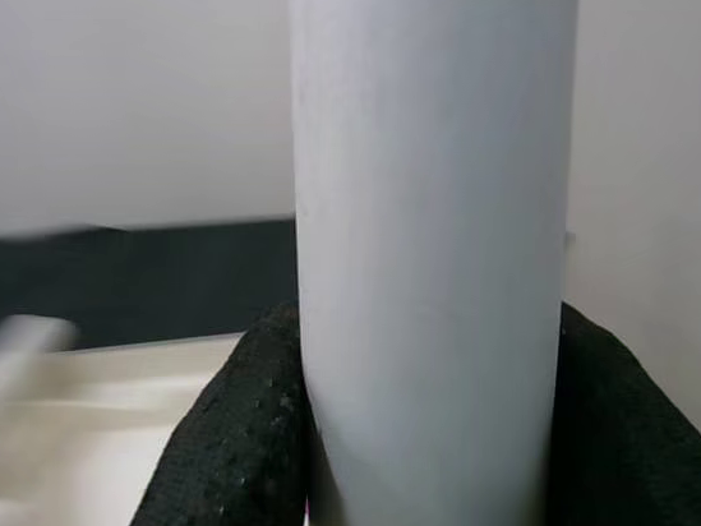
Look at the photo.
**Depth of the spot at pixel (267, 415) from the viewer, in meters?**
Depth: 0.062m.

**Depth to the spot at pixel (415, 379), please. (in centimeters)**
I'd estimate 6.1cm.

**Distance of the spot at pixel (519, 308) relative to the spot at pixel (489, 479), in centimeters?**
Somewhere around 2.2cm.

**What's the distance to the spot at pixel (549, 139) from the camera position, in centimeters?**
The spot at pixel (549, 139) sits about 6.0cm away.

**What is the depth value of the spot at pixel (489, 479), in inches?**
It's about 2.5in away.

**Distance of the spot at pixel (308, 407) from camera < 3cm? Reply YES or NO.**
NO

